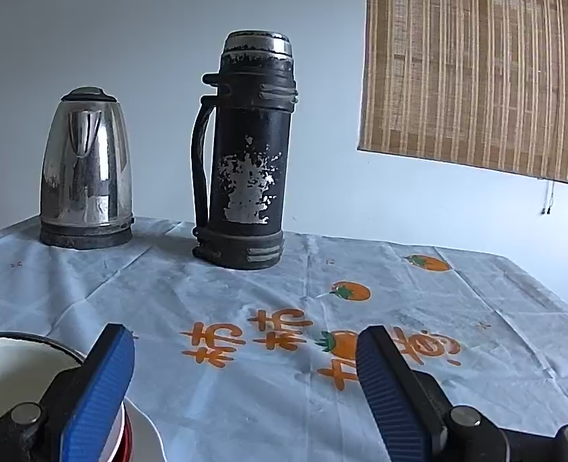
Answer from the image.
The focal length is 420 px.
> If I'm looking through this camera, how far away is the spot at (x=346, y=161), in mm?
The camera is separated from the spot at (x=346, y=161) by 1822 millimetres.
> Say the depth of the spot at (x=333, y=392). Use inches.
In this image, the depth of the spot at (x=333, y=392) is roughly 12.4 inches.
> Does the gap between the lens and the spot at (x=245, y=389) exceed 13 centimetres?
Yes
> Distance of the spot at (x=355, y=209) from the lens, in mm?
The camera sees the spot at (x=355, y=209) at a depth of 1861 millimetres.
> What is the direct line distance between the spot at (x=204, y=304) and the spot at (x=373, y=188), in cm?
Taking depth into account, the spot at (x=204, y=304) and the spot at (x=373, y=188) are 149.9 centimetres apart.
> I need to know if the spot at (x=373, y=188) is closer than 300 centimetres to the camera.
Yes
